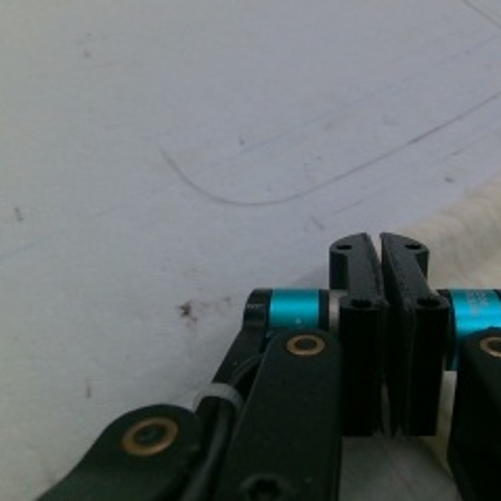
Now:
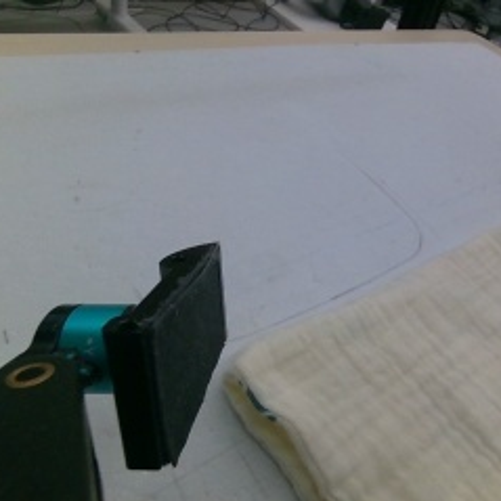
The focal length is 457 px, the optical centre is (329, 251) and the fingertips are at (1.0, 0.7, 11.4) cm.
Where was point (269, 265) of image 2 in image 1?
[325, 109]
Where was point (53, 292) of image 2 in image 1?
[68, 161]
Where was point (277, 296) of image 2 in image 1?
[339, 145]
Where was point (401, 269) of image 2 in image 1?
out of view
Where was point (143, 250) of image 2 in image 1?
[168, 105]
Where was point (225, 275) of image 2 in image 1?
[271, 128]
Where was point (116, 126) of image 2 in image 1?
out of view
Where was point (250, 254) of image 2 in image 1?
[300, 99]
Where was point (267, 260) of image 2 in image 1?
[322, 104]
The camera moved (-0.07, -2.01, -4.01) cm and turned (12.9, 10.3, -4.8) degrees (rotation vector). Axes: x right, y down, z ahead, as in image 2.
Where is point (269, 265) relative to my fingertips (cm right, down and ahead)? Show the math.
Same point in image 1: (325, 109)
Lens distortion: small
With the camera's turn undone = (325, 109) rotated by (-12.9, -10.3, 4.8) degrees = (251, 212)
Shift in y = 212 - 265 = -53 px
Pixels from centre = 212 - 251 = -39 px
Depth = (focal length · move down - pixels from centre · move ahead) / shift = (457 · (-2.01) - (-39) · (-4.01)) / (-53) = (-918.57 - 156.39) / (-53) = -1074.96 / (-53) = 20.3 cm
Right of the camera = (x - centre x) · depth / focal length = (269 - 329) · 20.3 / 457 = -2.7 cm
Down from the camera = (y - centre y) · depth / focal length = (265 - 251) · 20.3 / 457 = 0.6 cm
Offset = (right, down, depth) - fingertips = (-2.7, 0.6, 20.3) - (1.0, 0.7, 11.4) = (-3.7, -0.1, 8.9) cm
Would closing now pinch that exact spot? no
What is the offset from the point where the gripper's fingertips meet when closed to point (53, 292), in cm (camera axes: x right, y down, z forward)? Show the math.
Same point in image 1: (68, 161)
Lens distortion: small
With the camera's turn undone = (68, 161) rotated by (-12.9, -10.3, 4.8) degrees = (-40, 233)
Shift in x = -40 - 53 = -93 px
Pixels from centre = -40 - 329 = -369 px
Depth = (focal length · move right - pixels from centre · move ahead) / shift = (457 · (-0.07) - (-369) · (-4.01)) / (-93) = (-31.99 - 1479.69) / (-93) = -1511.68 / (-93) = 16.3 cm
Right of the camera = (x - centre x) · depth / focal length = (53 - 329) · 16.3 / 457 = -9.8 cm
Down from the camera = (y - centre y) · depth / focal length = (292 - 251) · 16.3 / 457 = 1.5 cm
Offset = (right, down, depth) - fingertips = (-9.8, 1.5, 16.3) - (1.0, 0.7, 11.4) = (-10.8, 0.8, 4.9) cm
Would closing now pinch that exact spot? no
